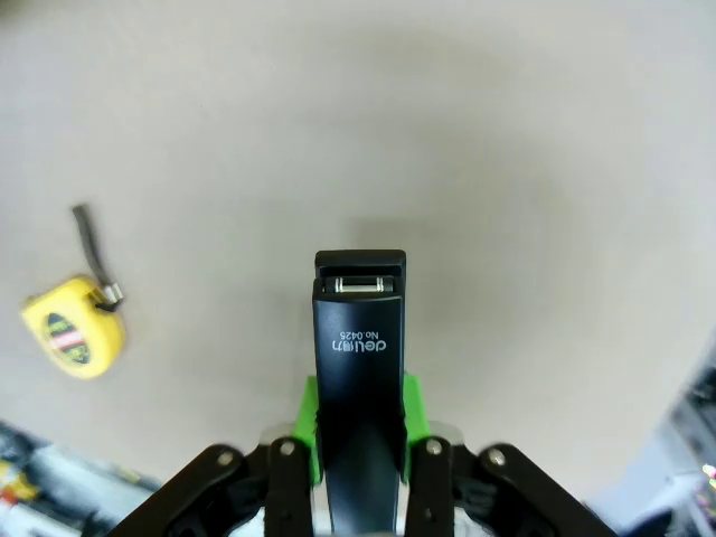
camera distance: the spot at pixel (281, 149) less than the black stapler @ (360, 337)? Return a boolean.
false
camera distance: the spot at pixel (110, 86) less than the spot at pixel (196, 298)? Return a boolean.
true
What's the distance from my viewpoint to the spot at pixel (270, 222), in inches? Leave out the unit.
7.2
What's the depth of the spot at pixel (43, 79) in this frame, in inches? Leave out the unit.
5.7
